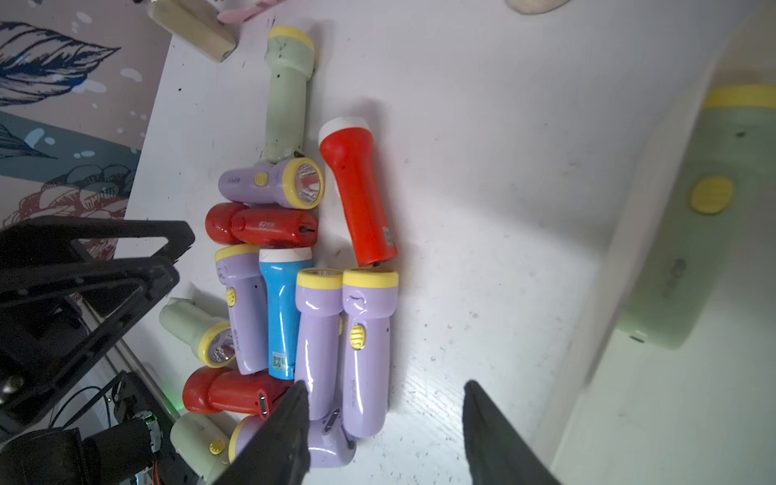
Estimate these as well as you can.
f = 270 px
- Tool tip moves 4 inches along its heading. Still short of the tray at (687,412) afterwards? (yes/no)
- no
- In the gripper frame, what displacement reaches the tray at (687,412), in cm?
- 17.1 centimetres right, 6.4 centimetres down, 3.7 centimetres forward
